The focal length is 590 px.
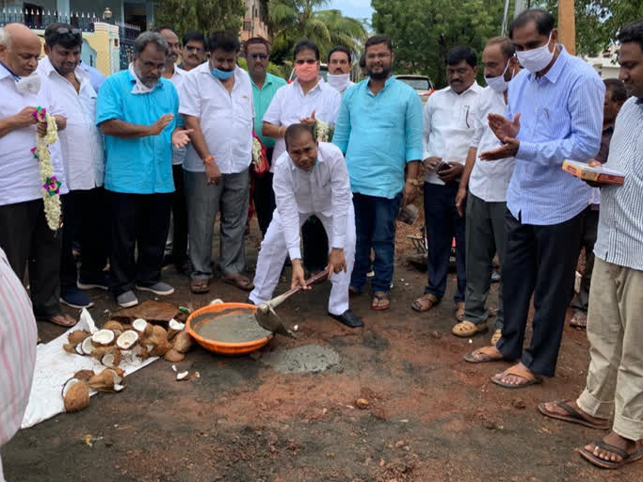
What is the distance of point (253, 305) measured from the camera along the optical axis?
4379mm

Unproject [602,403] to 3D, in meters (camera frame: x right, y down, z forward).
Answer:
(1.51, 0.87, 3.13)

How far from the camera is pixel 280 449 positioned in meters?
2.99

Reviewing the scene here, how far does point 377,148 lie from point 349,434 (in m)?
2.44

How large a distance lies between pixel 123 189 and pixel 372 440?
2751 millimetres

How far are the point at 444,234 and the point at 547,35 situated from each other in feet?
6.58

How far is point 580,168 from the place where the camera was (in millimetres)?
2745

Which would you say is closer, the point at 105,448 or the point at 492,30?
the point at 105,448

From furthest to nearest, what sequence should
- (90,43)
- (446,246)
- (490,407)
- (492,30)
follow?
(492,30)
(90,43)
(446,246)
(490,407)

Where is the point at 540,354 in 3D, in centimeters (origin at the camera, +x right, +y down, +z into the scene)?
(136, 70, 362)

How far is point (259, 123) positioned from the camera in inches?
221

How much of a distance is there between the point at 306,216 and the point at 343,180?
549mm

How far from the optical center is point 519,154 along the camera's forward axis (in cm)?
328

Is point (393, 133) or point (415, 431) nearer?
point (415, 431)

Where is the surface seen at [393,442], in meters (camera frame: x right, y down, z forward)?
(0.38, 1.06, 3.07)

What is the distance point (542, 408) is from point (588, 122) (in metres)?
1.64

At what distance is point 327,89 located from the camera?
540 cm

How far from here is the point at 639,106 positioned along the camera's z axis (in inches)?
108

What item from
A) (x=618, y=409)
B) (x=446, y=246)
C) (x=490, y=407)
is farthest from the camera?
(x=446, y=246)

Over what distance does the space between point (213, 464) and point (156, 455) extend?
0.30 m

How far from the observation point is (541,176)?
3335mm

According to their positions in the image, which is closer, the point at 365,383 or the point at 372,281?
the point at 365,383

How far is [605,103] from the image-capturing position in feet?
14.5
